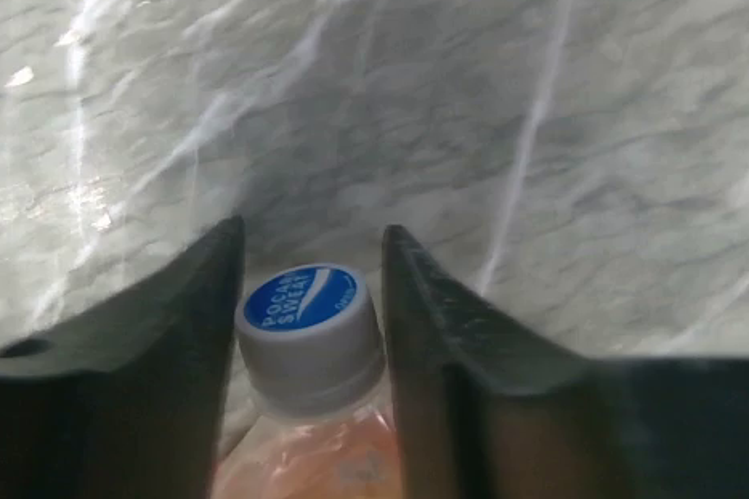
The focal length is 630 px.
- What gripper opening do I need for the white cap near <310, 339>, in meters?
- The white cap near <310, 339>: about 0.03 m.
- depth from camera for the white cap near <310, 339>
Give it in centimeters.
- Roughly 12 cm.
